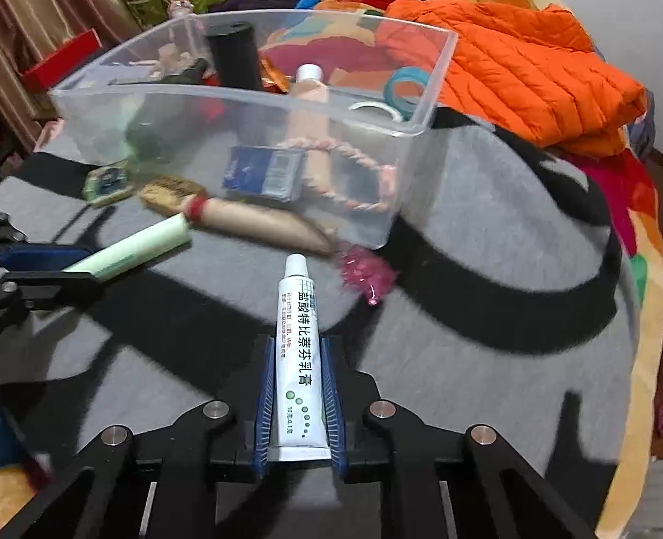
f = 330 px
the green tube seen at (134, 250) or the bin seen at (429, 113) nearer to camera
Use a full sentence. Weighing the green tube seen at (134, 250) against the bin seen at (429, 113) for camera distance, the nearer is the bin.
What depth would a depth sensor at the camera report for the white ointment tube seen at (299, 338)? Use a full sentence. The depth of the white ointment tube seen at (299, 338) is 113 millimeters.
How much distance lies between the green tube seen at (134, 250) and the white ointment tube seen at (299, 338), point to point? Use a full sentence. Going straight from the green tube seen at (134, 250) to the white ointment tube seen at (299, 338) covers 101 millimeters.
Give me the depth of the tall black cylinder seen at (236, 54). Use a full sentence. Relative to the camera, the tall black cylinder seen at (236, 54) sits at a depth of 132 millimeters.
Quick one: depth of the blue card box seen at (268, 172)? Use a full sentence. Measured from the camera, the blue card box seen at (268, 172) is 147 millimeters away.
Estimate the real-world distance between the bin seen at (429, 113) and the point at (439, 439). Use a full sentence. The segment joining the bin seen at (429, 113) and the point at (439, 439) has a length of 105 millimeters.
Depth-wise, the point at (186, 122) or the point at (439, 439): which comes first? Use a full sentence. Of the point at (186, 122) and the point at (439, 439), the one in front from the camera's view is the point at (439, 439).
Of the point at (394, 74) and the point at (374, 219), which sits deeper in the scene? Use a full sentence. Of the point at (394, 74) and the point at (374, 219), the camera is farther from the point at (394, 74).
